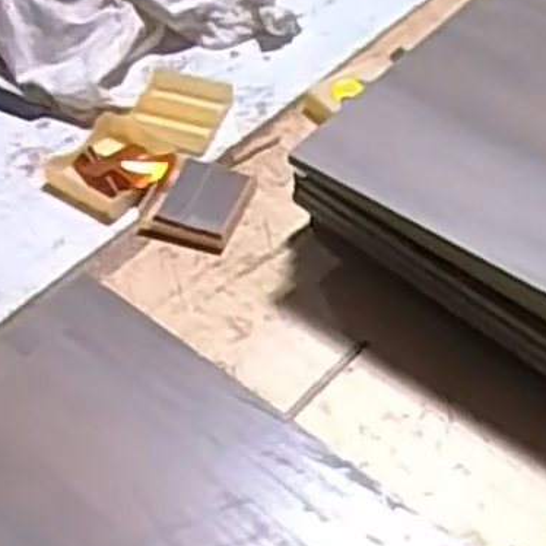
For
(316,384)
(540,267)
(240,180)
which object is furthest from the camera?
(240,180)

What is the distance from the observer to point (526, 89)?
68.5 centimetres

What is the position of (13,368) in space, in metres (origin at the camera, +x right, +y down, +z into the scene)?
(-0.160, 0.059, 0.644)

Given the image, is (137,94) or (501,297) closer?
(501,297)

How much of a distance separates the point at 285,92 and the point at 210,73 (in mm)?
62

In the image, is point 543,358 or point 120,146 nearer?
point 543,358

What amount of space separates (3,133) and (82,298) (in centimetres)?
18.2

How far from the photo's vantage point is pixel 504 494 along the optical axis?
0.614 meters

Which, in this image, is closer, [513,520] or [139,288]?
[513,520]

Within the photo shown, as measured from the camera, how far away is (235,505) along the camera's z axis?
1.911ft

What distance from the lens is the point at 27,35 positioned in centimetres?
82.5

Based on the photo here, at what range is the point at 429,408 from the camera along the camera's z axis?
64.9 centimetres

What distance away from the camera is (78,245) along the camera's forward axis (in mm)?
728

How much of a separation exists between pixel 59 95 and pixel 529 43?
351 mm

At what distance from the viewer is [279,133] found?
811 millimetres

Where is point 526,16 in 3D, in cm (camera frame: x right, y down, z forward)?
(18.6, -18.8, 77.1)

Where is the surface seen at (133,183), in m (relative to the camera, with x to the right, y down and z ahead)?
(-0.100, -0.064, 0.751)

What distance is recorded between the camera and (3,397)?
625mm

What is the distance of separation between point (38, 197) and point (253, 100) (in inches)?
7.49

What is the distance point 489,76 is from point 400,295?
0.511 feet

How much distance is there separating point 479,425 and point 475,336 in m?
0.056

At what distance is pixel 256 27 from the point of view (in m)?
0.870

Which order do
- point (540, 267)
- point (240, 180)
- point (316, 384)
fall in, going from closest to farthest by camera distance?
point (540, 267) → point (316, 384) → point (240, 180)
